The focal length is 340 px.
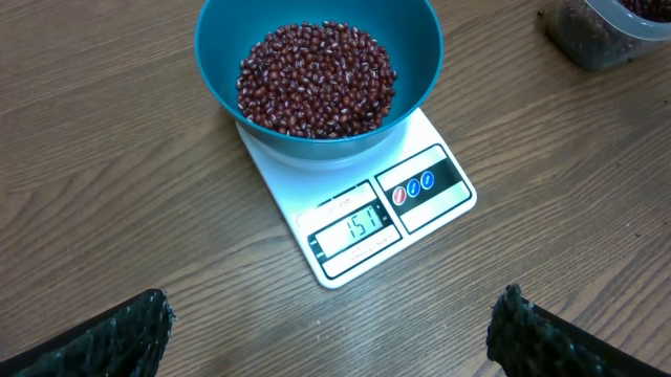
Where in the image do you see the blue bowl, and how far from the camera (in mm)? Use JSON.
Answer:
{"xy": [420, 47], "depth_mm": 255}

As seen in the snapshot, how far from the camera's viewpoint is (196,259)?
26.9 cm

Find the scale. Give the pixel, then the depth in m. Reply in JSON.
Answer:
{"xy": [294, 183], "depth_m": 0.273}

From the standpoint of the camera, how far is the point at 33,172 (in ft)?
0.945

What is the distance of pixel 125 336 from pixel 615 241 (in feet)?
1.197

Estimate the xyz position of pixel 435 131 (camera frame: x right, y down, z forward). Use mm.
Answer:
(87, -51, 298)

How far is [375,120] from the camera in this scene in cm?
27.0

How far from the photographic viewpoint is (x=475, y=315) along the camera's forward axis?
26.6 cm

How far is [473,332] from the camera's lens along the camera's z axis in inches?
10.29

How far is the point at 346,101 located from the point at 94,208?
8.86 inches

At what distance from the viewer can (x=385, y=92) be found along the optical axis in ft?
0.907

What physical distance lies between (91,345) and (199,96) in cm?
29.5

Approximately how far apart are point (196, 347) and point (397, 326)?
150 millimetres

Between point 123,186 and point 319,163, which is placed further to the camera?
point 123,186

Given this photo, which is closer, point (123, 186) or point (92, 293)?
point (92, 293)

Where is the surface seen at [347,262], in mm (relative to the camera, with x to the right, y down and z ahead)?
(8, 55, 260)

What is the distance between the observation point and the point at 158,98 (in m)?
0.321

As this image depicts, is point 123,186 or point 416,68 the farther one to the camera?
point 123,186

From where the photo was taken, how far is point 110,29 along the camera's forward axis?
0.347 metres
